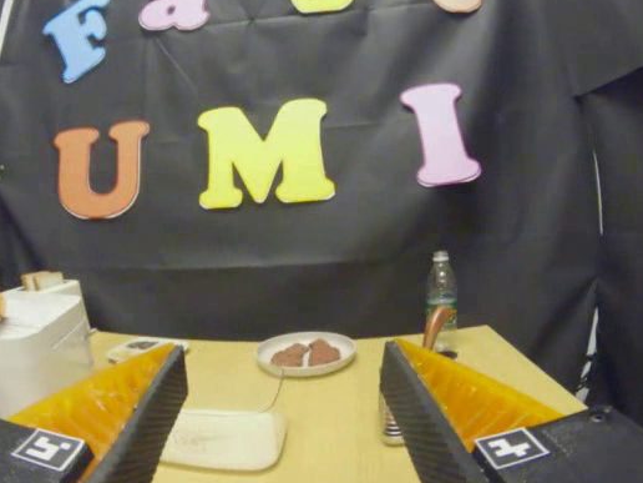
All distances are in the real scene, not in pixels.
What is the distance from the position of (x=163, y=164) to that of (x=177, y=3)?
59.8cm

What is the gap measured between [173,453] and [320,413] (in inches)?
9.24

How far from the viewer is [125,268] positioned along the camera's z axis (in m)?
1.012

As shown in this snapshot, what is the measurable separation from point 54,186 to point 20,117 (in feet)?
0.964

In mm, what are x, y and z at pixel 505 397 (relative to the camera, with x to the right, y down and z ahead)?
(58, 56, 107)

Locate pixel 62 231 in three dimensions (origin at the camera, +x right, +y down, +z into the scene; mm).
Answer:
(-741, -11, 976)

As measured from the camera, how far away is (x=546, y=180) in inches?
37.79

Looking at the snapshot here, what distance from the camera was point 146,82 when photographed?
986 millimetres

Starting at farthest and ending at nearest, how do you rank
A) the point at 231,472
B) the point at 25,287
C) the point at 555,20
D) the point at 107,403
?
the point at 555,20, the point at 25,287, the point at 231,472, the point at 107,403

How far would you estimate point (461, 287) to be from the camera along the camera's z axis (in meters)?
1.001

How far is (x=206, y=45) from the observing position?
3.248 ft

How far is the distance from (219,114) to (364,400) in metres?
0.883

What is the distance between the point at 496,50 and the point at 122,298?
52.81 inches

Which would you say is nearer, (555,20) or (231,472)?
(231,472)

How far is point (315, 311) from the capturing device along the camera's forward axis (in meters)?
1.027

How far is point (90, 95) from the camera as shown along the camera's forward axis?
971 millimetres

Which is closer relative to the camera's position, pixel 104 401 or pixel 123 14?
pixel 104 401

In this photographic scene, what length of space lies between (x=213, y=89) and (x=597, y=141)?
1.105 meters

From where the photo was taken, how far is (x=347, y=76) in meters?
1.009

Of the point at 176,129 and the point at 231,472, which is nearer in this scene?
the point at 231,472

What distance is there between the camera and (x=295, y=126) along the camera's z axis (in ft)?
3.332

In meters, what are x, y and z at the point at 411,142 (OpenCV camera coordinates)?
(0.241, -0.285, 0.993)

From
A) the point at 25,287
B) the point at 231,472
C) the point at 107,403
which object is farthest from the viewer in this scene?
the point at 25,287
